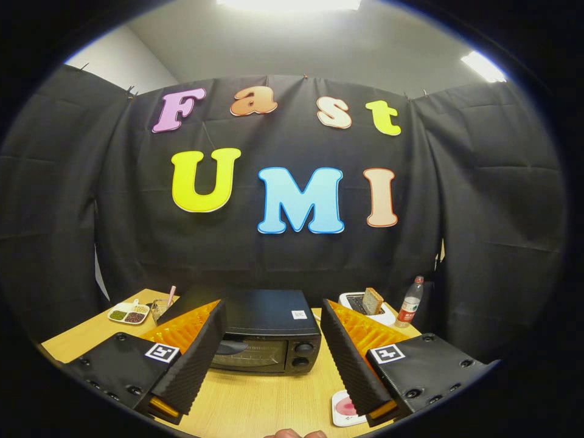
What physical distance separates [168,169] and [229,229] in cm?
43.7

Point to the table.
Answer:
(250, 402)

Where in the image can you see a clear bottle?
[410, 302]

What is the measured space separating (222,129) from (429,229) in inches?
44.91

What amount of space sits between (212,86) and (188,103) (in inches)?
7.53

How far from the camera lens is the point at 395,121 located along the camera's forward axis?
0.848 meters

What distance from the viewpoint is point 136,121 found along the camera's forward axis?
2.357 ft

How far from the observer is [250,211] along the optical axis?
768 millimetres

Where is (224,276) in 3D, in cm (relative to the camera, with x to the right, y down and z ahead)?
(-27.5, 27.0, 73.5)

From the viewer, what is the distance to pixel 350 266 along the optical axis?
80.6cm

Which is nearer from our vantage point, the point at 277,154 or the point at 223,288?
the point at 223,288

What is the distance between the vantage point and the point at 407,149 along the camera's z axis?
0.837m

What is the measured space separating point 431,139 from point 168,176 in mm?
1374

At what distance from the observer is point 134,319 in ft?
1.261

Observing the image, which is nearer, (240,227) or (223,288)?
(223,288)

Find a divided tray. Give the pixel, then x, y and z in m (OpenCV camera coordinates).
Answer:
(128,312), at (-0.553, 0.371, 0.406)

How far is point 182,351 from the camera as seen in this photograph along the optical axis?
60 millimetres

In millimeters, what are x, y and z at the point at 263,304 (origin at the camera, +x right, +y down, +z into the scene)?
(-65, 232, 420)

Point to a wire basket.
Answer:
(162, 306)

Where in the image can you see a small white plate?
(344, 409)

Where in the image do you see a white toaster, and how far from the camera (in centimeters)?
(365, 306), 46.5 centimeters

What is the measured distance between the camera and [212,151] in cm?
77.1
